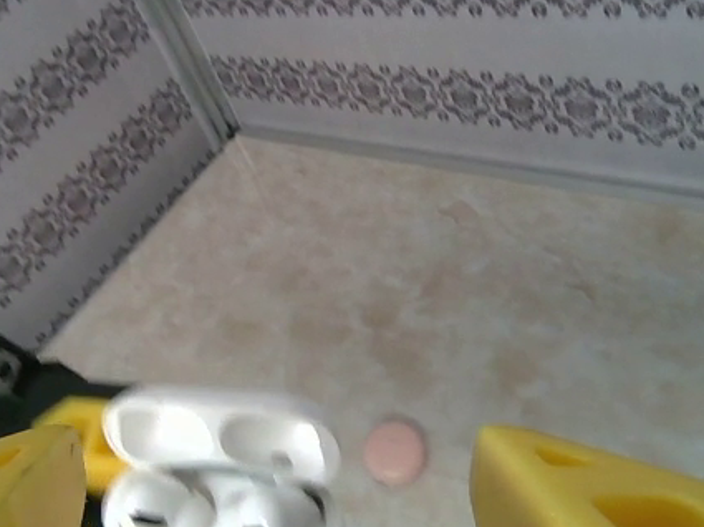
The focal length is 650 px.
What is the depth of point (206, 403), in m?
0.156
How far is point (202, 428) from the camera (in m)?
0.157
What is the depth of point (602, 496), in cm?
7.0
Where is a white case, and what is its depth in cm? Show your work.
Location: (224, 489)
Endpoints: (117, 479), (327, 489)
Size in pixels = sqrt((327 - 117)^2 + (489 - 479)^2) = 210 px
Physical size ≈ 5.2 cm
Distance from the camera = focal length * physical size / size in pixels = 650 * 5.2 / 210 = 16.1 cm
